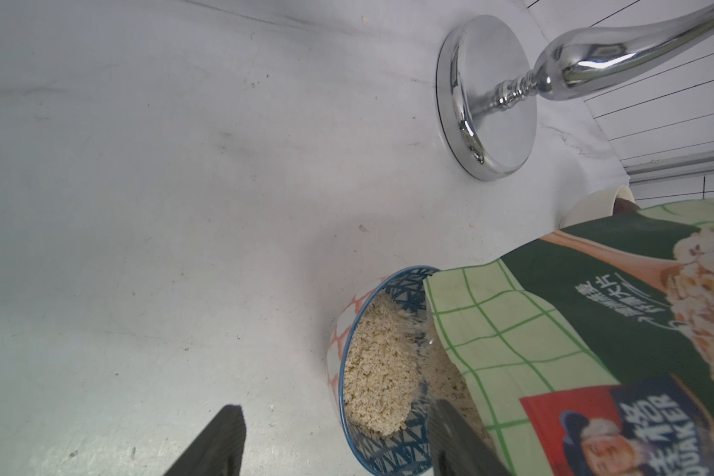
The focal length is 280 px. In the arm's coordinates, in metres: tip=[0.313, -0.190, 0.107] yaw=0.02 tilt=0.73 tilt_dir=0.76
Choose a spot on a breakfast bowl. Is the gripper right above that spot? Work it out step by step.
Breakfast bowl: at (388, 464)
Spot straight below the gripper: (238, 342)
Offset right in the picture: about 0.069 m
Offset up in the picture: about -0.064 m
Picture right, in the arm's axes = (cos(yaw), sin(yaw)) = (cos(0.02), sin(0.02)) = (1.000, 0.020)
Picture up, in the arm's axes = (-sin(yaw), cos(yaw)) = (-0.020, 1.000)
Move = offset right * picture right + offset up * picture up = 0.069 * (1.000, 0.020) + (-0.064) * (-0.020, 1.000) = (0.070, -0.063) m
New position = tip + move = (0.313, -0.190) + (0.070, -0.063) = (0.383, -0.253) m
Distance to move = sqrt(0.070^2 + (-0.063)^2) = 0.094 m
Lined up (within 0.02 m)? 0.094 >= 0.02, so no
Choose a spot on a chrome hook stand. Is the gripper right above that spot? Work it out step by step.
Chrome hook stand: at (484, 96)
Spot straight below the gripper: (238, 342)
Offset right in the picture: about 0.227 m
Offset up in the picture: about 0.189 m
Picture right, in the arm's axes = (cos(yaw), sin(yaw)) = (cos(0.02), sin(0.02)) = (1.000, 0.020)
Picture up, in the arm's axes = (-sin(yaw), cos(yaw)) = (-0.020, 1.000)
Move = offset right * picture right + offset up * picture up = 0.227 * (1.000, 0.020) + 0.189 * (-0.020, 1.000) = (0.223, 0.194) m
New position = tip + move = (0.313, -0.190) + (0.223, 0.194) = (0.536, 0.004) m
Distance to move = sqrt(0.223^2 + 0.194^2) = 0.296 m
Lined up (within 0.02 m)? 0.296 >= 0.02, so no
